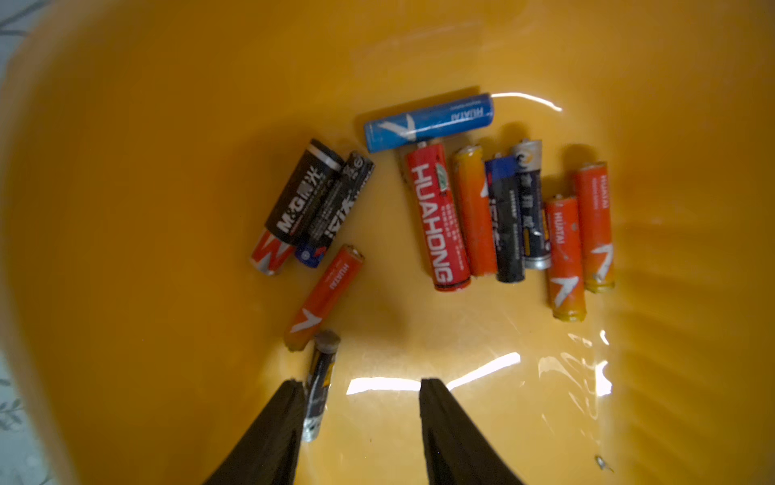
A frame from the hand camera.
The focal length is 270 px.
Prompt: How long do you think the black battery at pixel (x=319, y=167) is?
A) 1.1 cm
B) 1.9 cm
C) 0.6 cm
D) 3.3 cm
Response: D) 3.3 cm

Prompt: What would you say the width of the black battery at pixel (x=319, y=167) is?
Response: 1.2 cm

Prompt: Length of the blue battery at pixel (x=469, y=113) (longest side)?
A) 6.5 cm
B) 10.7 cm
C) 4.0 cm
D) 17.6 cm
Response: C) 4.0 cm

Prompt: Calculate the distance from the dark battery at pixel (x=499, y=167) to the black battery at pixel (x=319, y=167).
A) 5.8 cm
B) 2.9 cm
Response: A) 5.8 cm

